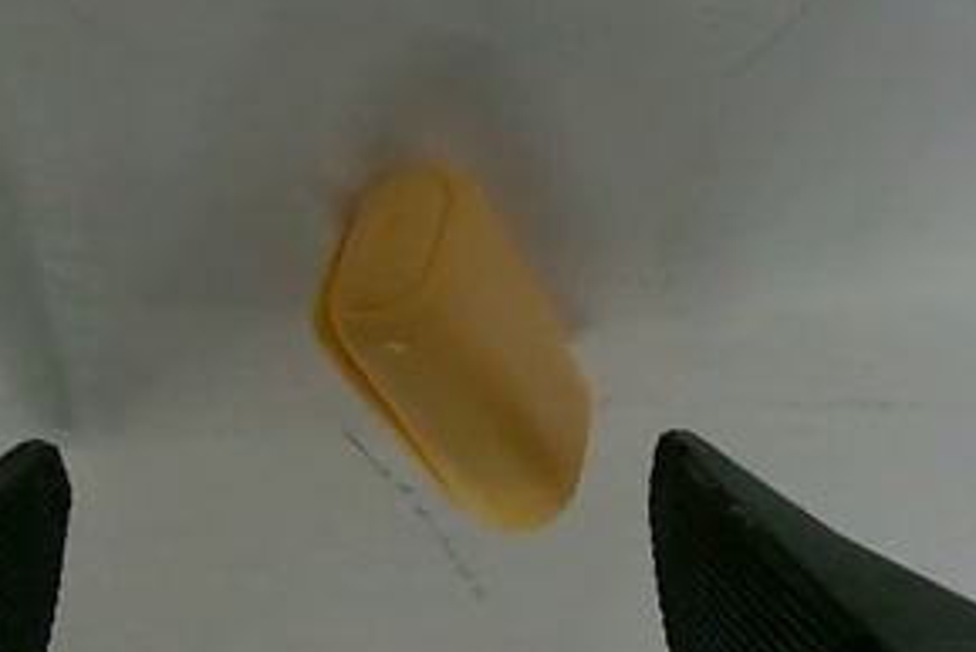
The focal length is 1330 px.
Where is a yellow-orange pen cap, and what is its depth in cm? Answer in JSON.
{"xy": [433, 319], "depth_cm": 12.9}
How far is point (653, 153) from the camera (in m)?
0.147
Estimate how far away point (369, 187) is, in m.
0.142
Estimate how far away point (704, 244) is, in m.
0.158
